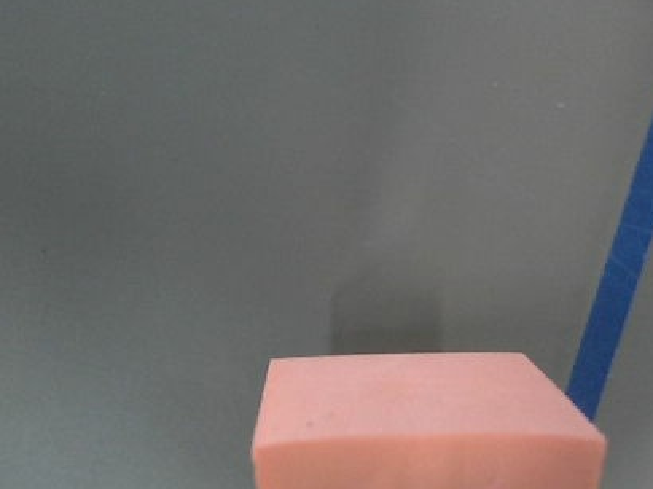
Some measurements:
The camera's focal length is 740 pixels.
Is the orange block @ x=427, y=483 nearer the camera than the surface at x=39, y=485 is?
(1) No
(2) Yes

2

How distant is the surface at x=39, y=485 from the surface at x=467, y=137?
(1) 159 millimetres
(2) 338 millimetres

1

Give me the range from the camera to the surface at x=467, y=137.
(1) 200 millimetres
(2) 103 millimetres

1

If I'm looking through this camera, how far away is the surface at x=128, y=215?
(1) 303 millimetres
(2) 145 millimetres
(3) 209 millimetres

3

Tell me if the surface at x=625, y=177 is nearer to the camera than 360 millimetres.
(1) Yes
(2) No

1

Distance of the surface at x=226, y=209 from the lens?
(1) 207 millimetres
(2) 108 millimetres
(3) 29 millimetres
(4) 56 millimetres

1

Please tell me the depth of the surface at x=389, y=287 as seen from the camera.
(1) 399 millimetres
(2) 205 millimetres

2

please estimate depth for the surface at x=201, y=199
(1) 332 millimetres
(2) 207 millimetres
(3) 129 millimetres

2

